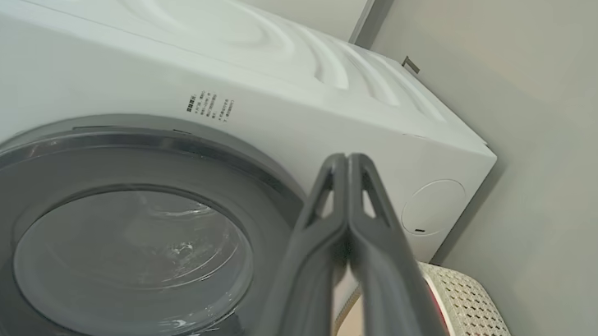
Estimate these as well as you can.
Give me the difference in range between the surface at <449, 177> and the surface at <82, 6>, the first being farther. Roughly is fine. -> 12 cm.
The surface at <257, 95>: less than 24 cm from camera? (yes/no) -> No.
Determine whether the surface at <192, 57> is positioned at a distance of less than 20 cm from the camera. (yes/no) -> No.
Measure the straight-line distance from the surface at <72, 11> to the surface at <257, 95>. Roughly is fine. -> 18 cm.
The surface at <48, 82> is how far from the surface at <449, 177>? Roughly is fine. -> 44 cm.
